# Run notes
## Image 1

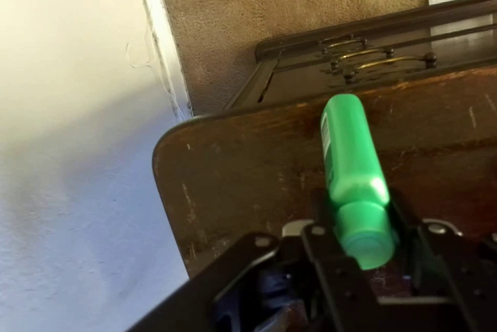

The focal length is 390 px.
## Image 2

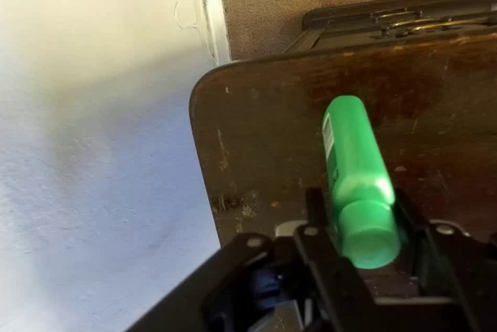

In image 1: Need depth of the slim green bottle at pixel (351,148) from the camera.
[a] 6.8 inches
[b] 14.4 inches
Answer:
a
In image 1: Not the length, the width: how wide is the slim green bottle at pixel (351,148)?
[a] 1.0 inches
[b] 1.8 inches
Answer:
a
